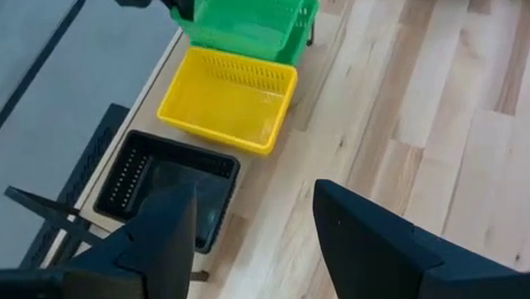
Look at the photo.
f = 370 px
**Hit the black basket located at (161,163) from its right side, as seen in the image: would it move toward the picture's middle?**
no

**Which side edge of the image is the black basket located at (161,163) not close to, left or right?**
right

